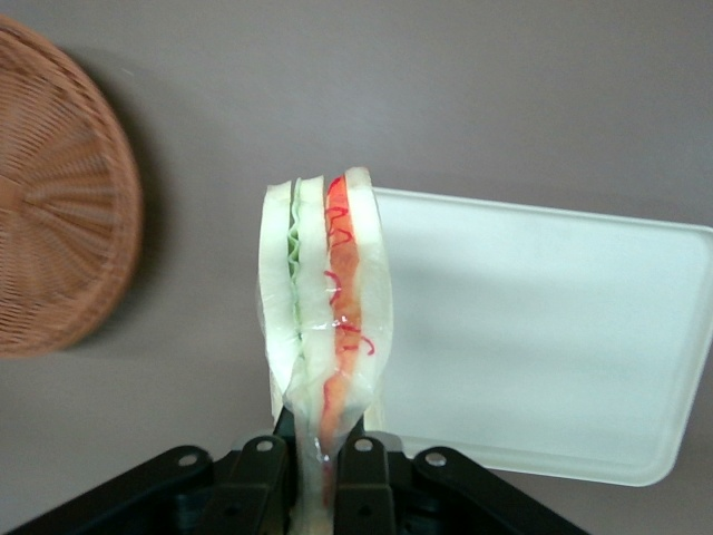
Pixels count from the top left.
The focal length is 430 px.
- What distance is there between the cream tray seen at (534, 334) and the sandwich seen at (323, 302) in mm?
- approximately 329 millimetres
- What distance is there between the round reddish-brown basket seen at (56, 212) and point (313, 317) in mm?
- approximately 379 millimetres
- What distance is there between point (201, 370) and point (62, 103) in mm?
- approximately 277 millimetres
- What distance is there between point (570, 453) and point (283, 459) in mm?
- approximately 427 millimetres
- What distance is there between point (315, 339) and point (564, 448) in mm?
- approximately 406 millimetres
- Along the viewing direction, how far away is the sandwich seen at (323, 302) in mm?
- approximately 145 millimetres
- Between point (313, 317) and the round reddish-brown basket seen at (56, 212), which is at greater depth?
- the round reddish-brown basket seen at (56, 212)
